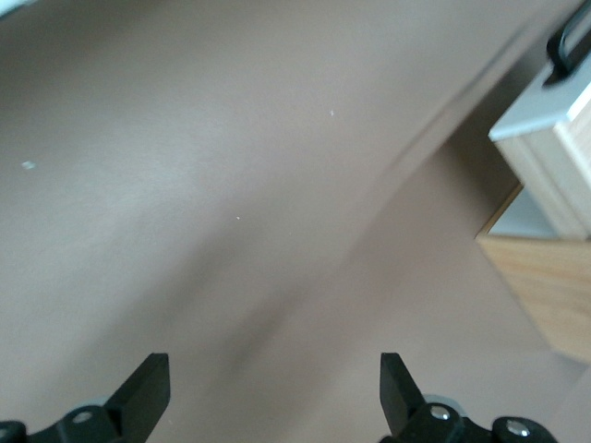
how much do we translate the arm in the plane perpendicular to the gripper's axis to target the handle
right: 259mm / up: 199mm
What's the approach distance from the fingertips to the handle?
approximately 186mm
